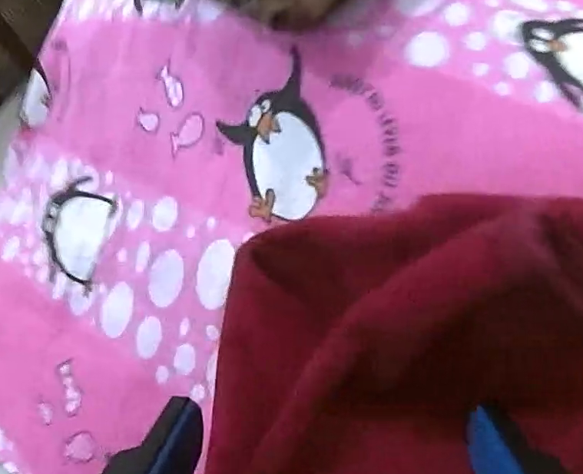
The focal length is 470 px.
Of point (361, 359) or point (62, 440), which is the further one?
point (62, 440)

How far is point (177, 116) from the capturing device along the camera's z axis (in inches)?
7.44

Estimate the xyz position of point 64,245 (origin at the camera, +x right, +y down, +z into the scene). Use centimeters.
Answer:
(-10.9, 0.2, 20.8)

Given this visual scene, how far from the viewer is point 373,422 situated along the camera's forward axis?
0.109m

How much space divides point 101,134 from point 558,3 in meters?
0.206

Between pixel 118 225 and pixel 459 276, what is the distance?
152mm

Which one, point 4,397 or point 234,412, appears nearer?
point 234,412

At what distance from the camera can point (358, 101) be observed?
0.479 feet

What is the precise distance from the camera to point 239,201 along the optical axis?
169 mm

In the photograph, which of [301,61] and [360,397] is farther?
[301,61]

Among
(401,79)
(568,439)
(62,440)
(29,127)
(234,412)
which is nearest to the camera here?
(568,439)

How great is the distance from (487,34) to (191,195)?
0.122 m

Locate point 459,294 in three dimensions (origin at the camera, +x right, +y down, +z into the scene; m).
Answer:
(0.035, 0.012, 0.092)

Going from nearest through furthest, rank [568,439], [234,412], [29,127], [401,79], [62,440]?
1. [568,439]
2. [234,412]
3. [401,79]
4. [62,440]
5. [29,127]

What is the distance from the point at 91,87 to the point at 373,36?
14.9cm

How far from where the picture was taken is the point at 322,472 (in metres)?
0.107

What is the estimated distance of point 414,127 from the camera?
135 mm

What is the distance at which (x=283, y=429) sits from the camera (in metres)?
0.109

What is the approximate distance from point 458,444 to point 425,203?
0.061 m

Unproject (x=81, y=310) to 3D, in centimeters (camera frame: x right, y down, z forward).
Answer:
(-9.4, 3.1, 19.3)

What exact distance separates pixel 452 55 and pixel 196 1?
0.116 m

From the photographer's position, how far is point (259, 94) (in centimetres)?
16.7

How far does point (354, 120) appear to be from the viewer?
14.6 centimetres
